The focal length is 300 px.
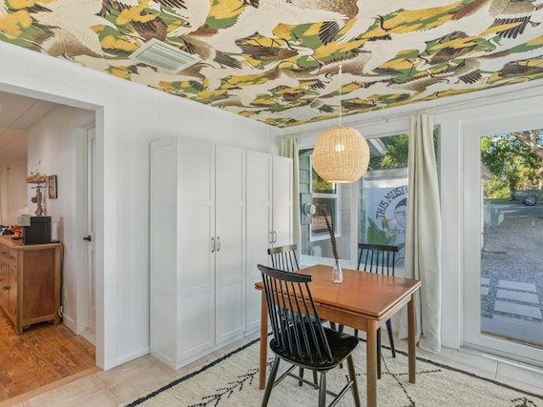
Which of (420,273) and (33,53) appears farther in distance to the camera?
(420,273)

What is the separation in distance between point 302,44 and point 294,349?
1945mm

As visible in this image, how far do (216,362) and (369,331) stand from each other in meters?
1.53

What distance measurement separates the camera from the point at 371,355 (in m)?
1.80

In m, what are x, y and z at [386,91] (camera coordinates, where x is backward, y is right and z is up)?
(-2.86, 1.07, 1.05)

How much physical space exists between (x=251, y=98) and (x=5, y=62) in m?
1.92

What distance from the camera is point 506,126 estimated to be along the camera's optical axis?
2851mm

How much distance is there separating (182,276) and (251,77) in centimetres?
178

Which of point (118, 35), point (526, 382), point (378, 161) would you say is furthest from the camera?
point (378, 161)

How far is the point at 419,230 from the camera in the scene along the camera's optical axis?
306 centimetres

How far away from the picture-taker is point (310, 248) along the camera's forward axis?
4.35 m

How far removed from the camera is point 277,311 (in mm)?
1997

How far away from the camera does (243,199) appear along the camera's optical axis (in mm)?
3195

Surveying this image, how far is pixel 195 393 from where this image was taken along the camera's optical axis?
7.31 feet

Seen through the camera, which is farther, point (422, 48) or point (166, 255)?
point (166, 255)

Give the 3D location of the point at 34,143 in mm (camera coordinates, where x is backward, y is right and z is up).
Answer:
(-4207, -3330, 846)

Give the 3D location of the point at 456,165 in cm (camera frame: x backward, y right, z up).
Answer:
(-302, 181, 37)

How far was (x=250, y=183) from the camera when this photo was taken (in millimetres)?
3281

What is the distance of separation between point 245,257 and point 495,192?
2511mm

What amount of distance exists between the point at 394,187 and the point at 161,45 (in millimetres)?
2786

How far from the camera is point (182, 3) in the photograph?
155 centimetres

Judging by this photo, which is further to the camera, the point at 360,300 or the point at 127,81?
the point at 127,81

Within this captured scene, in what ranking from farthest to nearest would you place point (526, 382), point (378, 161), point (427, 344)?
point (378, 161), point (427, 344), point (526, 382)
